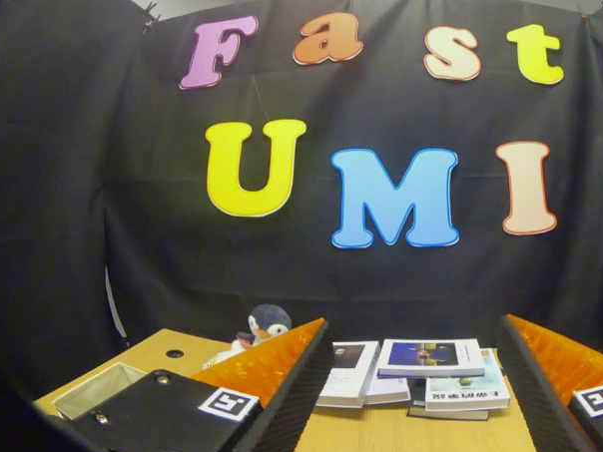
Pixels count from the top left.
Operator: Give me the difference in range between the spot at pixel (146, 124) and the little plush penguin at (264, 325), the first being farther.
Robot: The spot at pixel (146, 124) is 0.333 meters farther back.
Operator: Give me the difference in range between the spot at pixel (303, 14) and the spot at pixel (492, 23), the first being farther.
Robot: The spot at pixel (303, 14) is 0.179 meters farther back.
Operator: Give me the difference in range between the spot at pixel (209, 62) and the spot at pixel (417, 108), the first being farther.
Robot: The spot at pixel (209, 62) is 0.174 meters farther back.
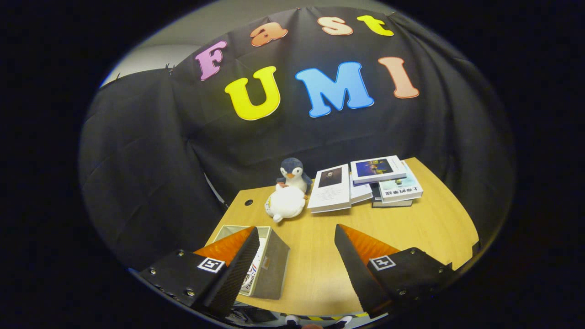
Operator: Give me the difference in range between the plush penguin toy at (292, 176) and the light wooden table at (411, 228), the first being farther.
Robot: The plush penguin toy at (292, 176) is 0.307 meters farther back.
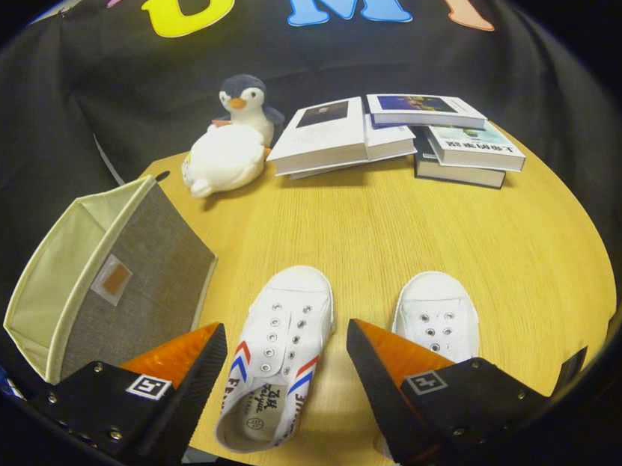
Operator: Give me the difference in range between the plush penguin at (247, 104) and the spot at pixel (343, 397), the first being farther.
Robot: The plush penguin at (247, 104) is 0.244 meters farther back.
